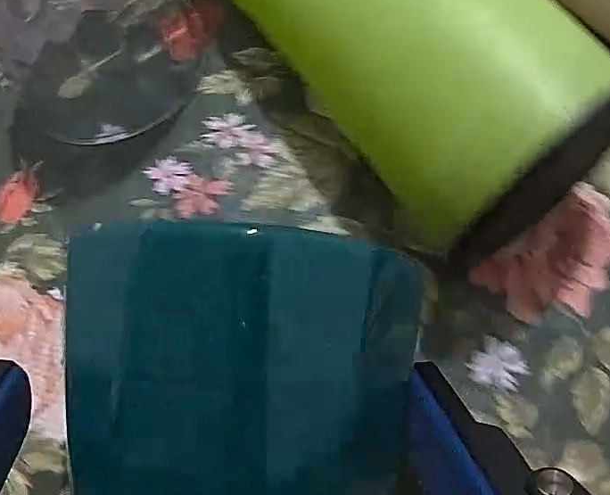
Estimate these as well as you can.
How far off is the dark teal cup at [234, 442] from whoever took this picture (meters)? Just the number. 0.082
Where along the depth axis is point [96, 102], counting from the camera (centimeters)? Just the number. 15.8
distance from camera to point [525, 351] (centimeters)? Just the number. 14.1
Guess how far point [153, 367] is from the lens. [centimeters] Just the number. 7.9
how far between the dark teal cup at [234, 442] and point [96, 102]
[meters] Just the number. 0.120
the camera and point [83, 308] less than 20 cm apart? yep
